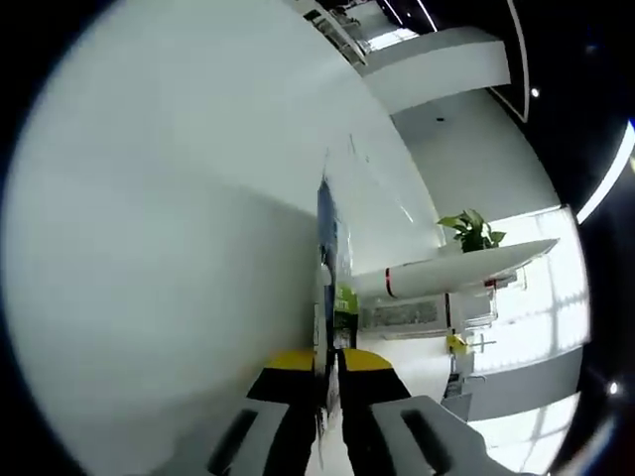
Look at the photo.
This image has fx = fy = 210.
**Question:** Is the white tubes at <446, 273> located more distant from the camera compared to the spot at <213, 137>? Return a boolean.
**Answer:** true

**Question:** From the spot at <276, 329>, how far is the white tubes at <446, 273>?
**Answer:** approximately 12.1 centimetres

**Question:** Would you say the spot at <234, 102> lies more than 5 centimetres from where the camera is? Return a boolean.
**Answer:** true

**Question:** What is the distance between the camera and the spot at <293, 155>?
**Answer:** approximately 16.2 centimetres

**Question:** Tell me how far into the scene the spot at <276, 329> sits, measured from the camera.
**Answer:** approximately 11.4 centimetres

